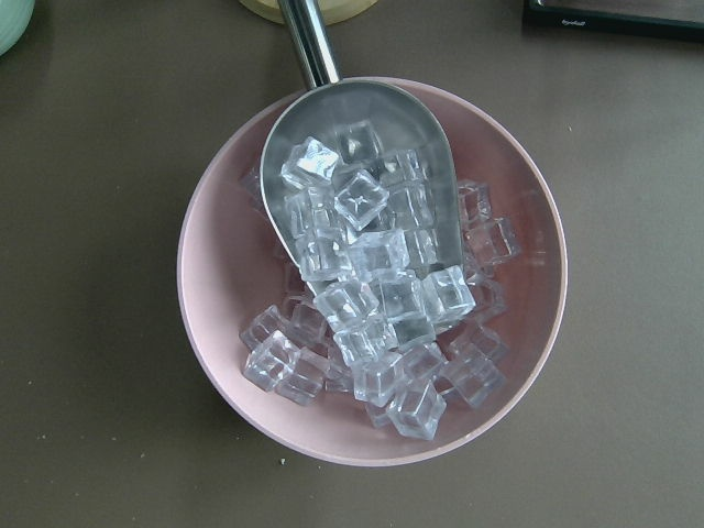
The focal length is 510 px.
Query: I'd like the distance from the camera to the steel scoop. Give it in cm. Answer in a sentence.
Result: I'd say 26.8 cm.
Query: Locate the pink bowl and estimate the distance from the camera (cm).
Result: (220, 330), 28.9 cm
